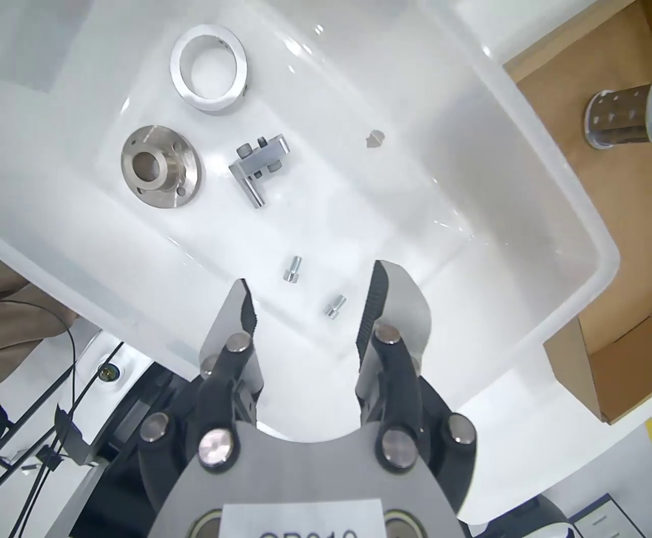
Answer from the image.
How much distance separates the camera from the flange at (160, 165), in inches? 6.5 in
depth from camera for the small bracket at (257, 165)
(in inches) 6.6 in
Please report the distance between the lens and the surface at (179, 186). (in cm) 17.5 cm
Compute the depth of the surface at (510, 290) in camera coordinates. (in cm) 15.4 cm
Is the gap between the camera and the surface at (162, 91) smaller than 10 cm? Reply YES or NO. NO
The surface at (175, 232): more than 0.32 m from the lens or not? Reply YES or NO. NO
